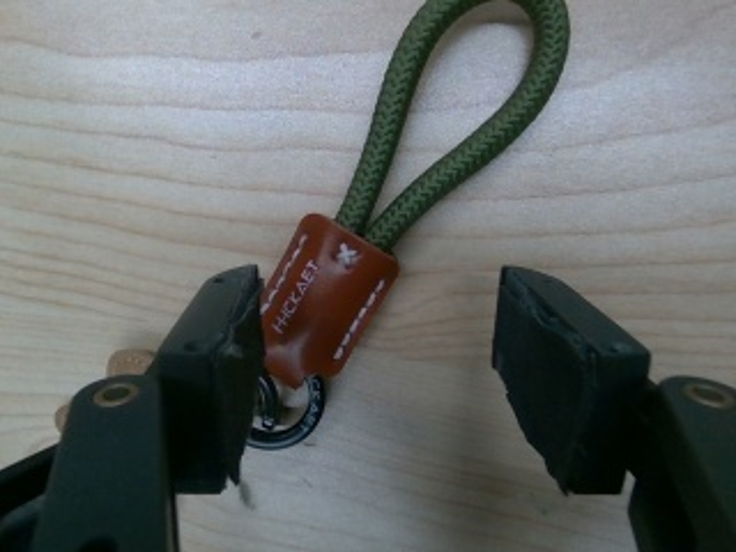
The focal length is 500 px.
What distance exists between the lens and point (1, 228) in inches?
5.15

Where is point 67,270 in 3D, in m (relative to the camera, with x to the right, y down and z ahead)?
(-0.081, -0.002, 0.130)

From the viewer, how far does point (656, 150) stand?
11.2 centimetres

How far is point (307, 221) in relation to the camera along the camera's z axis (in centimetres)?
11.2

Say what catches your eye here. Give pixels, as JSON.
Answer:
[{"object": "keyring", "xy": [332, 302]}]

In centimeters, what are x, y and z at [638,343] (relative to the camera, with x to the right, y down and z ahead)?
(3.7, 0.9, 7.0)

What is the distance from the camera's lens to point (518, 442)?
0.122 meters

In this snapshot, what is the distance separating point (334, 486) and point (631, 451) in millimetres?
78

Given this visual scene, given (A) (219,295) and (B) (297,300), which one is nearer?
(A) (219,295)

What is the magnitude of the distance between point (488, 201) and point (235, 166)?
6.1cm

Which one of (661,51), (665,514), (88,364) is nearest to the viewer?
(665,514)

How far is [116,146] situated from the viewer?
12.5cm

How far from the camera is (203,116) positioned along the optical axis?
0.121 meters

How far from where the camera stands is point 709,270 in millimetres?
114

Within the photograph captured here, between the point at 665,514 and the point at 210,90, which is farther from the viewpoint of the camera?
the point at 210,90

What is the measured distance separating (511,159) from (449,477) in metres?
0.078

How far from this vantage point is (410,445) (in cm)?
12.5
